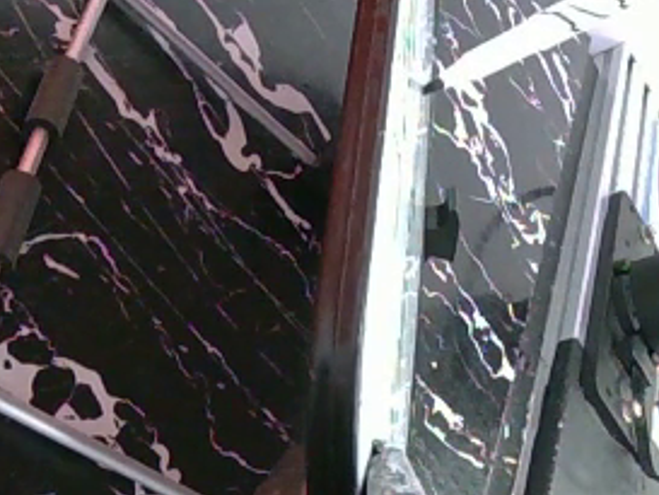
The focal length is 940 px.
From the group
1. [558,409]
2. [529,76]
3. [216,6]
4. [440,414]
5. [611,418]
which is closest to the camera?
[216,6]

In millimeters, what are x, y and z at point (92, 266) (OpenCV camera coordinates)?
(-66, 6, 265)

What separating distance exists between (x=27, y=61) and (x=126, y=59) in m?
0.040

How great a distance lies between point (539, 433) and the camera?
1.487ft

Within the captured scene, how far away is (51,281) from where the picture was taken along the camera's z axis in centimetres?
25.2

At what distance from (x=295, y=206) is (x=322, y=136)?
0.044 m

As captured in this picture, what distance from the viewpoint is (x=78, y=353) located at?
25.0 centimetres

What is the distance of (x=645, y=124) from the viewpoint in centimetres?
77.4

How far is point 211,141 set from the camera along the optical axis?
0.327m

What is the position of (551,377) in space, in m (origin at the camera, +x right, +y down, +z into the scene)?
(0.115, 0.068, 0.482)

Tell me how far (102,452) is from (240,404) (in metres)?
0.058

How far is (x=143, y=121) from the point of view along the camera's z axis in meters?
0.303

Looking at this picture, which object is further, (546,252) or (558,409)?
(546,252)

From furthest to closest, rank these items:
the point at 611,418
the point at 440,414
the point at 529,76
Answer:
the point at 529,76, the point at 611,418, the point at 440,414

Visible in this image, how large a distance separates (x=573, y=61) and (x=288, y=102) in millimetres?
374

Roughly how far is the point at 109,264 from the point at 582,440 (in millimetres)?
297

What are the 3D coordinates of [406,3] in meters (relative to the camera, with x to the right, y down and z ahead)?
(0.011, -0.034, 0.138)

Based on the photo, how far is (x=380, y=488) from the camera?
0.386 ft

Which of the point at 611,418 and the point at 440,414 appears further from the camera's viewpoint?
the point at 611,418

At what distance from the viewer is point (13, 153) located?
0.846ft

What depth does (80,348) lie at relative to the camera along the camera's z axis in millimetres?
251

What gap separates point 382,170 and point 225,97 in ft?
0.769
